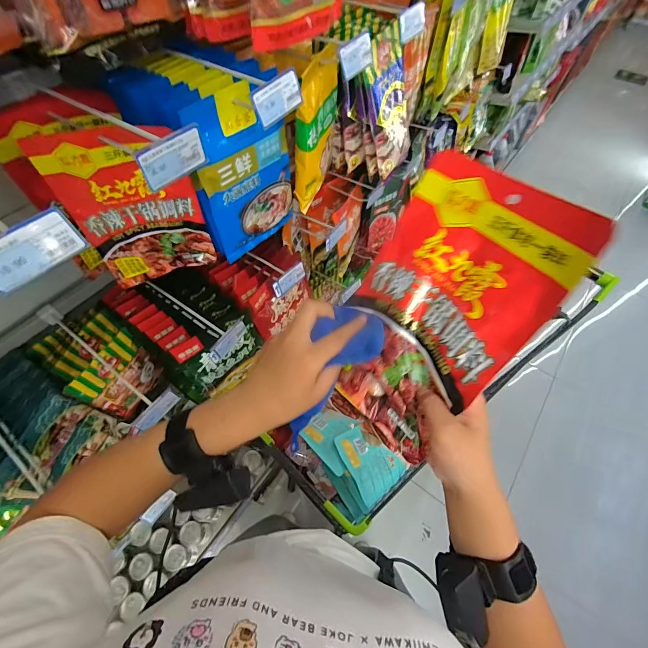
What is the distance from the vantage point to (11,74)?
1.502 ft

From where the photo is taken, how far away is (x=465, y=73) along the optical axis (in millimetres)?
1125

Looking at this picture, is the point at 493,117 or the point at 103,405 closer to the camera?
the point at 103,405

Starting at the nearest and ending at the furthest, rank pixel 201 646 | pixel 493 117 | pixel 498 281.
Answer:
1. pixel 201 646
2. pixel 498 281
3. pixel 493 117

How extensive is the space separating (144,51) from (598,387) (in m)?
2.500

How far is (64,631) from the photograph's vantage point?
0.202 m

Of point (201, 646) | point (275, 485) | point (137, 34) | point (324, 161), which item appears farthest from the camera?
point (275, 485)

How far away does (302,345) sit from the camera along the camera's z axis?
29.9 cm

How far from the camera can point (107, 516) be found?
294mm

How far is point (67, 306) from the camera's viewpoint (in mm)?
722

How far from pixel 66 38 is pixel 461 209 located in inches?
18.44

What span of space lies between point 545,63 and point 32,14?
2389mm

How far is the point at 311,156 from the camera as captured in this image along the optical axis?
2.028 ft

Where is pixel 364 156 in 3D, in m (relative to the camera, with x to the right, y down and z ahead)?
(0.096, -0.399, 0.770)

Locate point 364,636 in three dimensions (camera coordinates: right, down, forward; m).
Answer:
(0.026, 0.205, 0.213)

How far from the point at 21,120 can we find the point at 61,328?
1.339 ft

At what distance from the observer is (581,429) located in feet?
6.378

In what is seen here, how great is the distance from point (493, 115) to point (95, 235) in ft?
6.087

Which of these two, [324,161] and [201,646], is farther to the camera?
[324,161]

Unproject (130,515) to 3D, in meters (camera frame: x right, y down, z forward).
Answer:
(-0.184, 0.182, 0.308)

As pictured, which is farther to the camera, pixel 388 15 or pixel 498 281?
pixel 388 15

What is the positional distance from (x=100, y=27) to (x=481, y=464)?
60.9 cm

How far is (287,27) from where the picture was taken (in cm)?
43.0
